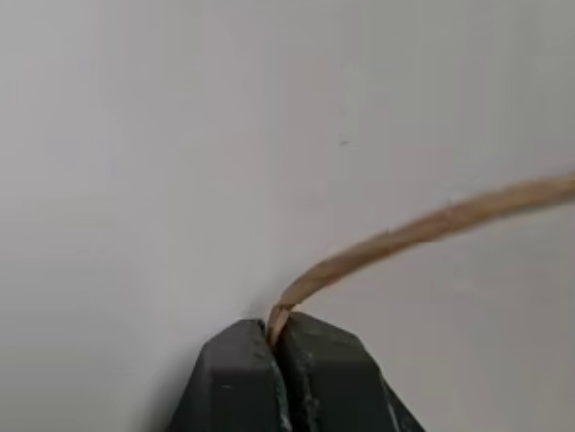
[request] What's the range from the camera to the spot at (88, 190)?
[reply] ~91 mm
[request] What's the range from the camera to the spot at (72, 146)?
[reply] ~92 mm
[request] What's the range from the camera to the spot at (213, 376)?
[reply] ~75 mm
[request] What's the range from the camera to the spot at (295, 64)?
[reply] ~118 mm
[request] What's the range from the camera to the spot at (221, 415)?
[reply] ~70 mm
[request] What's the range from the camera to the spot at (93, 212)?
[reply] ~91 mm
